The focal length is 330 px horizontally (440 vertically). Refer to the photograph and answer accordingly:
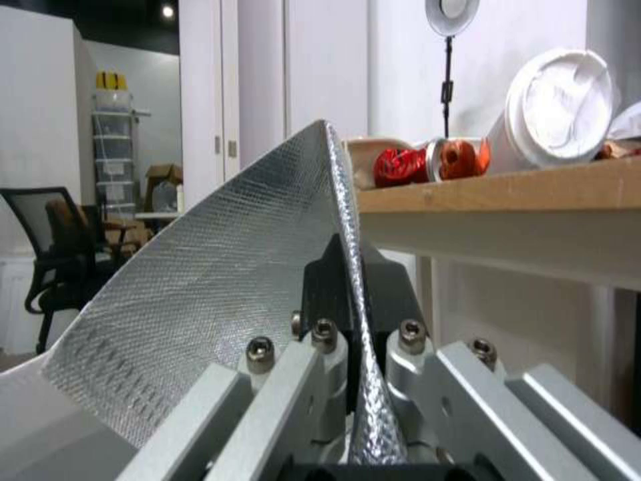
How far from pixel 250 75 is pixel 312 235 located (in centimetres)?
121.6

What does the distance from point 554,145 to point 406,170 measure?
0.196m

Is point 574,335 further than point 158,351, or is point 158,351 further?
point 574,335

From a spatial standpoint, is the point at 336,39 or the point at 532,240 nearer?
the point at 532,240

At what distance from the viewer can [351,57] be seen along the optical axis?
4.837 ft

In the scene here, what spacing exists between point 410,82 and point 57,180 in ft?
10.220

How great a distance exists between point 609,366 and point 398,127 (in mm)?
907

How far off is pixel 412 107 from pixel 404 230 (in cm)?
96.3

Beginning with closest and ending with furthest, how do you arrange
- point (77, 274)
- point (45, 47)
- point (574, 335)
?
point (574, 335) < point (77, 274) < point (45, 47)

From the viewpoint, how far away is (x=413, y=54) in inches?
50.00

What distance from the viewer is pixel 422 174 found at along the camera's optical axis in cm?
43.4

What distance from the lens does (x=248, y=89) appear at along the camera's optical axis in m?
1.255

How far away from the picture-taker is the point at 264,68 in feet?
4.211

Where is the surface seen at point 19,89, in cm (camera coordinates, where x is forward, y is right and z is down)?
(272.9, -256.6, -97.7)

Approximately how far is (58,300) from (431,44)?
1999 millimetres

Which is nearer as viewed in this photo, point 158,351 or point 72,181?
point 158,351

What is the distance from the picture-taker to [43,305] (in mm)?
1643

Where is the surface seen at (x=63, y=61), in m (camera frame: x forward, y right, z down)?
(2.872, -2.315, -1.219)

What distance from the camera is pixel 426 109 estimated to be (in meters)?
1.219

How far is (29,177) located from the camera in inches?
108.57

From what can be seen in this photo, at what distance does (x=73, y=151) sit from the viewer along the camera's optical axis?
2904 mm

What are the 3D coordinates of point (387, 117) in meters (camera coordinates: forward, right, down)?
(1.436, 0.291, -0.416)

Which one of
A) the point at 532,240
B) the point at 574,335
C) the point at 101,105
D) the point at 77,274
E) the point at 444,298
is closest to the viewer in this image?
the point at 532,240
